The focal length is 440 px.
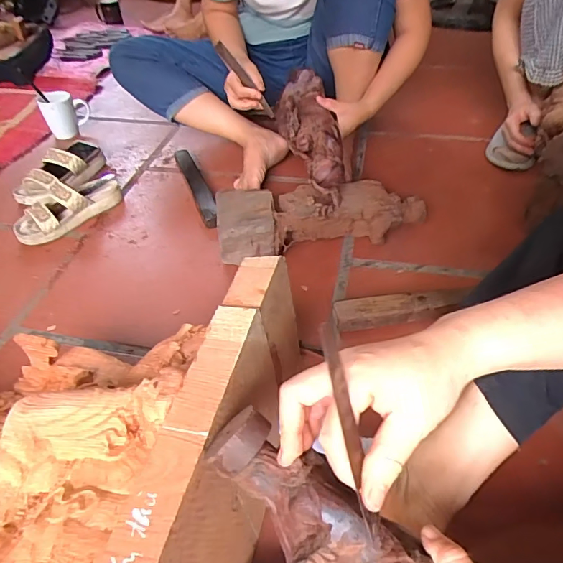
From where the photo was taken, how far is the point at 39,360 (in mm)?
539

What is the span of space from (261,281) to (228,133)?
2.140 feet

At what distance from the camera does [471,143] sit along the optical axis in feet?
3.585

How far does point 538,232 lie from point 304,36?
720 millimetres

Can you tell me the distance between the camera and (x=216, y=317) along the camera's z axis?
411mm

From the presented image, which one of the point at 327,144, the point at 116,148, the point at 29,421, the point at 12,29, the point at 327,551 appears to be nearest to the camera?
the point at 327,551

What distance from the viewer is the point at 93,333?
0.691 m

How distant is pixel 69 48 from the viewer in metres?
1.664

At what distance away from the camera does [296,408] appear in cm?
28.9

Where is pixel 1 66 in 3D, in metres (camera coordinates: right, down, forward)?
(-0.898, -0.688, 1.397)

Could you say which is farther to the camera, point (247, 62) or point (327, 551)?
point (247, 62)

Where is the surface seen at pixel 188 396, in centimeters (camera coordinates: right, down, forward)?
(-7.5, 9.3, 35.0)

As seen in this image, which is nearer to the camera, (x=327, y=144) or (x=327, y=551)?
(x=327, y=551)

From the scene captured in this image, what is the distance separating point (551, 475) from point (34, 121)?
1.402 meters

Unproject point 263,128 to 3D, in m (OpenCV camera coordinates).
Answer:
(-0.039, -0.341, 0.976)

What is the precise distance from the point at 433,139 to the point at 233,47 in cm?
54.0

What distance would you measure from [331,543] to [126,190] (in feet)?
2.919

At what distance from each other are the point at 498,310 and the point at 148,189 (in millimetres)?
857

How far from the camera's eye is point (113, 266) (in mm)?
808

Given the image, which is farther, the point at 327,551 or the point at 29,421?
the point at 29,421

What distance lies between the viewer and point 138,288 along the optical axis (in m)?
0.766

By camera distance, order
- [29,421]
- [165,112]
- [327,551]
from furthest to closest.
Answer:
1. [165,112]
2. [29,421]
3. [327,551]

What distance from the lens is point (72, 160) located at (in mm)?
960
